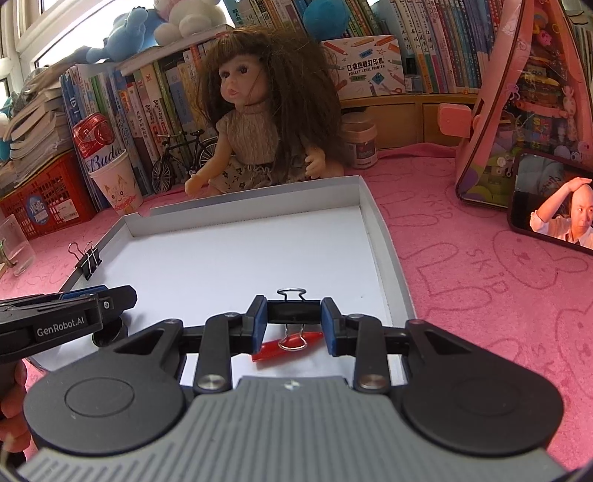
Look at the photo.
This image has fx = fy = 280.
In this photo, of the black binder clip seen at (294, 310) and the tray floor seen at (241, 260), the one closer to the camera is the black binder clip.
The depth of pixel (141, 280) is 24.5 cm.
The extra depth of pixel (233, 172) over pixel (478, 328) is 22.9 cm.
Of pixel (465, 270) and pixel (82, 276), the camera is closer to pixel (465, 270).
